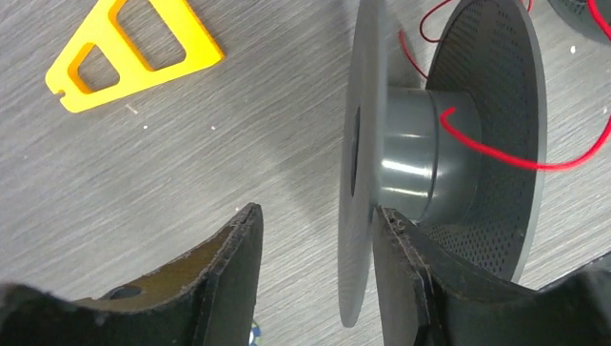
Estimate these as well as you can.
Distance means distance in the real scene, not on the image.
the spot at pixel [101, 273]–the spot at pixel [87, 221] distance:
0.050 meters.
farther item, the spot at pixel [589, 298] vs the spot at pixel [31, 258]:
The spot at pixel [31, 258].
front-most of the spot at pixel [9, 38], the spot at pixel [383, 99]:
The spot at pixel [383, 99].
